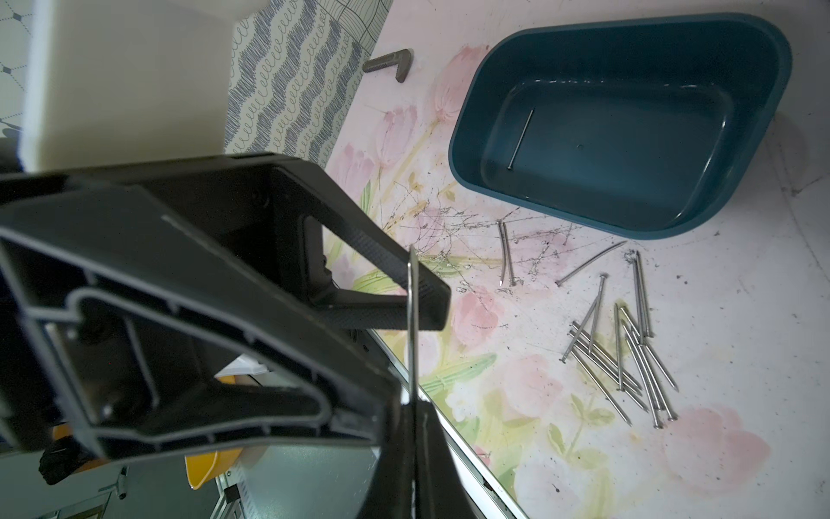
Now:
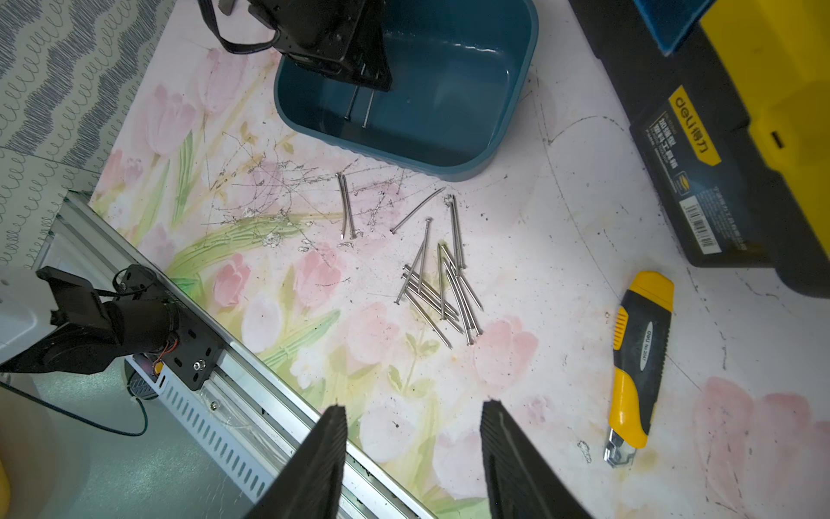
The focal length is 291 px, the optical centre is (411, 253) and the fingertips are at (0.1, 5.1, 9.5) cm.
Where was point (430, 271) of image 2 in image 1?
[603, 332]
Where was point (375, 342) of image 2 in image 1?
[533, 395]
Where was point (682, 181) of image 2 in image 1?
out of view
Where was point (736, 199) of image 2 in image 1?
out of view
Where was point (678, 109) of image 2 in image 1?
out of view
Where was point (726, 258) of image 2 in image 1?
out of view
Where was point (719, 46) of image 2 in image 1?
out of view
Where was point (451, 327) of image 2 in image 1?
[632, 401]
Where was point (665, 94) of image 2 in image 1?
out of view
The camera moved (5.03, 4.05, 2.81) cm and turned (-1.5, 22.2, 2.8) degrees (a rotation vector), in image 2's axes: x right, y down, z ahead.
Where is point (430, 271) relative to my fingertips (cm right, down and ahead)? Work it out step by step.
Same point in image 1: (603, 332)
Lens distortion: small
With the camera's turn undone = (603, 332) rotated by (1.5, -22.2, -2.8) degrees = (471, 307)
Parallax in x = 471 - 430 = 41 px
Pixels from centre = 471 - 411 = 60 px
Depth = (focal length × move right - pixels from centre × move ahead) / parallax = (291 × 5.03 - 60 × 2.81) / 41 = (1463.73 - 168.6) / 41 = 1295.13 / 41 = 31.6 cm
Right of the camera ≈ 2.1 cm
Down from the camera ≈ 1.8 cm
From the fingertips = (right, down, depth) - fingertips = (2.1, 1.8, 31.6) - (0.1, 5.1, 9.5) = (2.0, -3.3, 22.1) cm
Between the fingers? no
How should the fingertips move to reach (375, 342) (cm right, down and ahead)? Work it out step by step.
Same point in image 1: (533, 395)
Lens distortion: small
With the camera's turn undone = (533, 395) rotated by (1.5, -22.2, -2.8) degrees = (419, 372)
Parallax in x = 419 - 375 = 44 px
Pixels from centre = 419 - 411 = 8 px
Depth = (focal length × move right - pixels from centre × move ahead) / parallax = (291 × 5.03 - 8 × 2.81) / 44 = (1463.73 - 22.48) / 44 = 1441.25 / 44 = 32.8 cm
Right of the camera ≈ -4.1 cm
Down from the camera ≈ 9.4 cm
From the fingertips = (right, down, depth) - fingertips = (-4.1, 9.4, 32.8) - (0.1, 5.1, 9.5) = (-4.2, 4.3, 23.3) cm
Between the fingers? no
